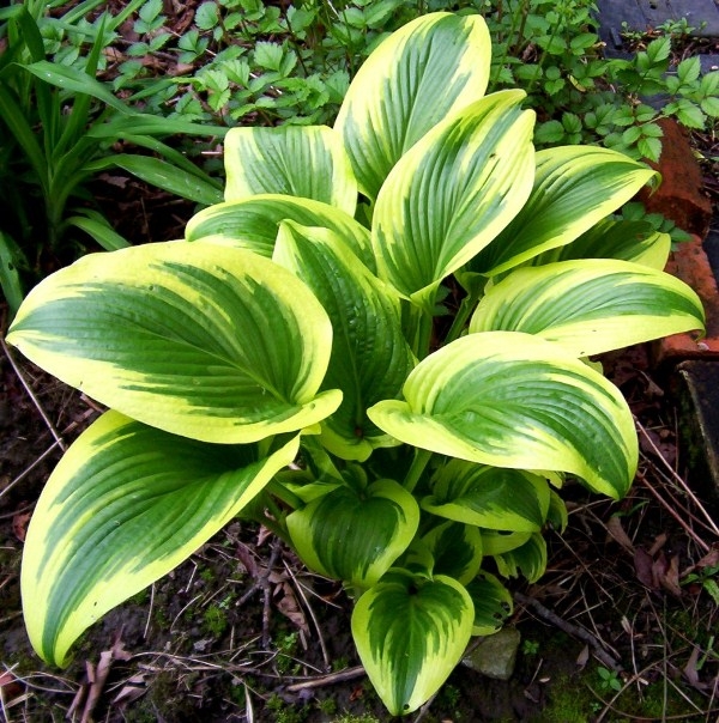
### Can you tell if the variegated leaf at (185, 340) is more than 32 centimetres away from the camera? Return a boolean.
True

### Between the hosta plant at (358, 363) and point (477, 443), what's closest to the camera?
Point (477, 443).

### Is the fallen twig at (572, 631) further away from the camera than point (622, 307)? Return a boolean.
True

